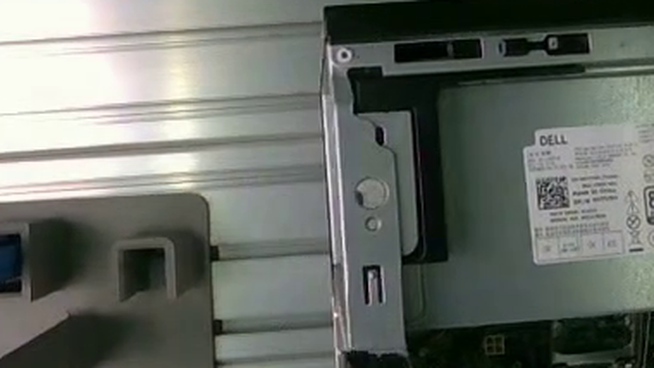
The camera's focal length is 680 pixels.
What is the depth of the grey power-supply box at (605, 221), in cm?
21.5
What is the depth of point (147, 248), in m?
0.340
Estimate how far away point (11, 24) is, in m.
0.373
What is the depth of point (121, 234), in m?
0.363
